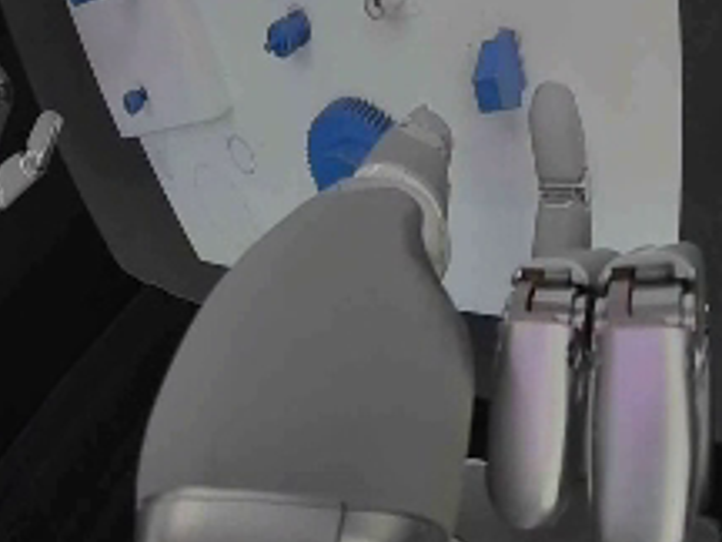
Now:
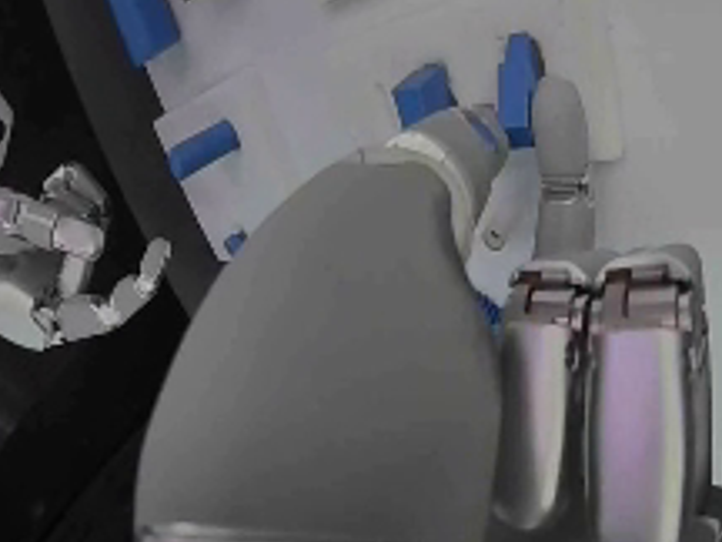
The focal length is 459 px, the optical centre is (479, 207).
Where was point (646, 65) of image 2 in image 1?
out of view
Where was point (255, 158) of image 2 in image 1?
out of view
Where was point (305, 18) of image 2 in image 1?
out of view
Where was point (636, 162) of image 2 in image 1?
out of view
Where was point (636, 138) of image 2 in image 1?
out of view
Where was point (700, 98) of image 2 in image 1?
out of view
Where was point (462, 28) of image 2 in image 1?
out of view
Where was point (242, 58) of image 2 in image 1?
out of view
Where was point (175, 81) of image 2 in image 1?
out of view
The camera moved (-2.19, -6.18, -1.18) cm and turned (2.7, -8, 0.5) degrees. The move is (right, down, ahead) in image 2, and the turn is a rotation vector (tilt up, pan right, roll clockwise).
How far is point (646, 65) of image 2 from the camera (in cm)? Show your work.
Match in image 1: out of view, so can't triangulate
Depth by eye ≈ 13.0 cm
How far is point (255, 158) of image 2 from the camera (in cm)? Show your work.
Match in image 1: out of view, so can't triangulate
Depth by eye ≈ 24.1 cm
